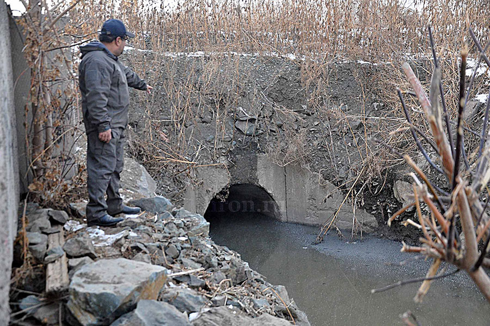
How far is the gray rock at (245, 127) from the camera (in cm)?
765.2
